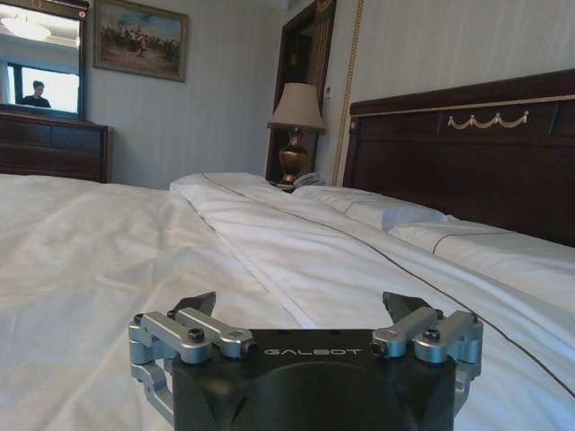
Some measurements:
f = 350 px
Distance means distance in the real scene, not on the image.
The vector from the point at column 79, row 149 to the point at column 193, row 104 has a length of 3.9 ft.
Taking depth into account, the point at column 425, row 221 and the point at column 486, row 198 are 0.8 ft apart.
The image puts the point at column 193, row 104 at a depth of 11.5 ft.
